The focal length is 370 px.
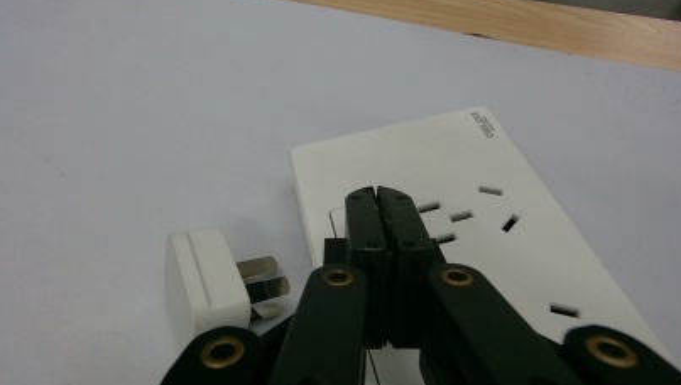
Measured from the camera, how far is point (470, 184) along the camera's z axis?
0.129 metres

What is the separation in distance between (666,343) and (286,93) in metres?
0.190

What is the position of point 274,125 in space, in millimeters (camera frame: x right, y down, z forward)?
(-33, -34, 187)

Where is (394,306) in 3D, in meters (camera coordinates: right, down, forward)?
(0.011, 0.023, 0.075)

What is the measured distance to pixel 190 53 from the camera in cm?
22.9

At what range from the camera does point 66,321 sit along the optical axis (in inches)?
5.22

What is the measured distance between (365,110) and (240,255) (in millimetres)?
97

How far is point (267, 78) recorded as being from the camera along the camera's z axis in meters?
0.210

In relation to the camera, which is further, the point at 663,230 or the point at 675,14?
the point at 675,14

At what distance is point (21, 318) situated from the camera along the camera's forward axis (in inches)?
5.29

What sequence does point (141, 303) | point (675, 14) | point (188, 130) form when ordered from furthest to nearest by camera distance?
point (675, 14) → point (188, 130) → point (141, 303)

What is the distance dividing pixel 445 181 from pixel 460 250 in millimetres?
27

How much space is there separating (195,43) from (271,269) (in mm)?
173

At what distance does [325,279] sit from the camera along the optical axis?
0.069 meters

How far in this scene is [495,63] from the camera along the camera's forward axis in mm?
208

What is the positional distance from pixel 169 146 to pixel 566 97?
0.204m

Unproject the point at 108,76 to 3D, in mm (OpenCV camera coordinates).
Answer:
(-138, -69, 219)

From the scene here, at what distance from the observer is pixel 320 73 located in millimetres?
210

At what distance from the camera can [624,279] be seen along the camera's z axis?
0.132 m

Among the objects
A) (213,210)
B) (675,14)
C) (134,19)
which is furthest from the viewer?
(675,14)

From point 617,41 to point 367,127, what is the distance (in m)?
0.201

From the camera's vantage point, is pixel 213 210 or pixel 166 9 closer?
pixel 213 210

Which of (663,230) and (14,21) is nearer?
(663,230)
